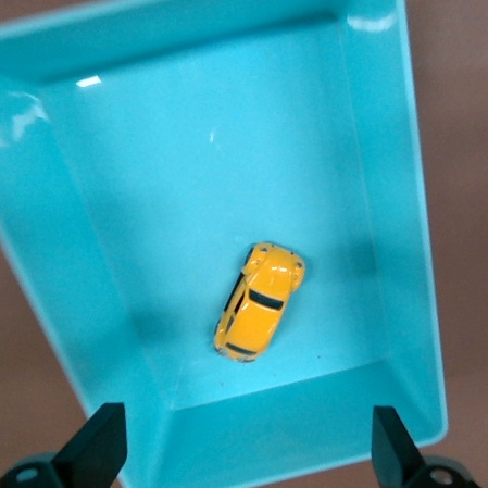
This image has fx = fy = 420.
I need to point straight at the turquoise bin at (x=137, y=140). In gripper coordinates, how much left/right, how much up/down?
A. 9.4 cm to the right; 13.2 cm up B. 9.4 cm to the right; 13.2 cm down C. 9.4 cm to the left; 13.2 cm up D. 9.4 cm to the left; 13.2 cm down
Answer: C.
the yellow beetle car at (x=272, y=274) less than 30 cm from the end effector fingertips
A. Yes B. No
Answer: A.
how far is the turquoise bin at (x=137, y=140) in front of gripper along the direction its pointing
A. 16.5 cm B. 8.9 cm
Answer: A.
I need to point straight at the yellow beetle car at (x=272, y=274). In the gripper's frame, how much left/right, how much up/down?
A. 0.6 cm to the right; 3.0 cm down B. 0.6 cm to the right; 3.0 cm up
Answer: B.
